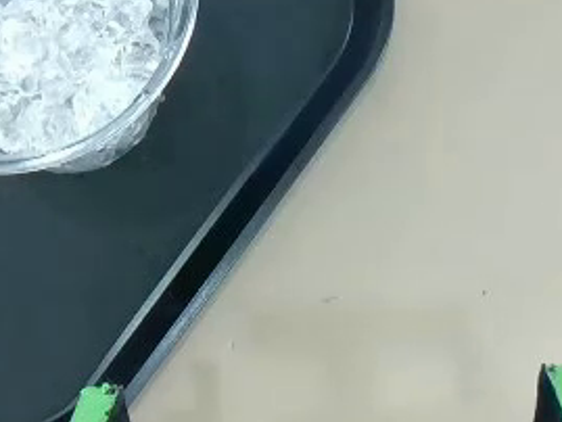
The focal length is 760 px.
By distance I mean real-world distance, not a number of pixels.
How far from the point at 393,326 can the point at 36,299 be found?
12.8 centimetres

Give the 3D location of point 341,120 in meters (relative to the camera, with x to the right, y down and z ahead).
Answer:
(0.022, -0.033, 0.275)

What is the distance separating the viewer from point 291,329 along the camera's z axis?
267mm

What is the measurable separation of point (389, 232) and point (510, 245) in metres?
0.05

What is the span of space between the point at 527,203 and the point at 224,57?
125 mm

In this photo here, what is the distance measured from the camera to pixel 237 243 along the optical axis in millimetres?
265

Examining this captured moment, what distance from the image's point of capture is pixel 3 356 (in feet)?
0.86

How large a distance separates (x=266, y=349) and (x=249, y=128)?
0.08 m

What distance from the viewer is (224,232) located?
26.7 cm

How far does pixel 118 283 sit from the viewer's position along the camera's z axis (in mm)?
265

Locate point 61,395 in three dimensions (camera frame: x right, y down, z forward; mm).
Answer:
(-78, 67, 261)

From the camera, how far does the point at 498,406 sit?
266mm

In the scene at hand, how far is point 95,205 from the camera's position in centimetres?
26.8

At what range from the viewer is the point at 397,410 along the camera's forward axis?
265 millimetres

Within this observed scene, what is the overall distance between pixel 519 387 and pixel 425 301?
0.05 m

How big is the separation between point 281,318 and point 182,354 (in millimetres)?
37

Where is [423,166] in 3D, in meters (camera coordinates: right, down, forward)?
(0.052, -0.016, 0.274)

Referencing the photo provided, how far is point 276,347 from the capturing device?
0.27 meters
